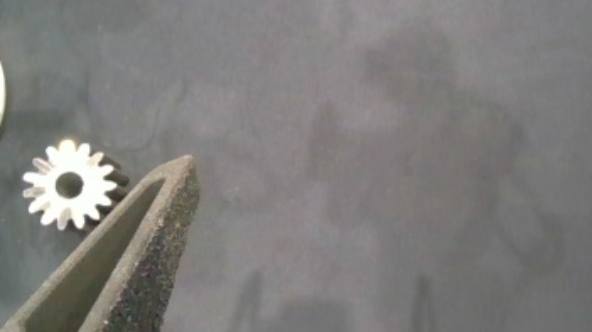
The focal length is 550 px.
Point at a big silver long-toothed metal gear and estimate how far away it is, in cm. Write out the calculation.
Position in the image: (78, 181)
Endpoints: (42, 214), (103, 153)
Size in the image = sqrt((103 - 42)**2 + (214 - 153)**2) = 86 px
Physical size ~ 4.7 cm
Distance from the camera = focal length * physical size / size in the image = 550 * 4.7 / 86 = 30.1 cm
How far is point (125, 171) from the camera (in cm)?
34.3
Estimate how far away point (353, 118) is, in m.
0.362
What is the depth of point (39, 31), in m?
0.352
